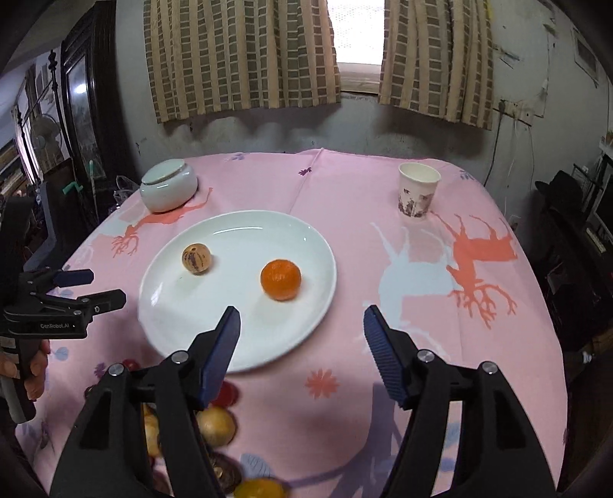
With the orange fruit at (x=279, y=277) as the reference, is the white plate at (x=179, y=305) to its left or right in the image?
Left.
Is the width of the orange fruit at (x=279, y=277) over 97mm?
No.
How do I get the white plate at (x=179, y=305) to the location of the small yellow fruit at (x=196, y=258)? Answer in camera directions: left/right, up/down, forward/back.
Right 20mm, up 61mm, forward 17mm.
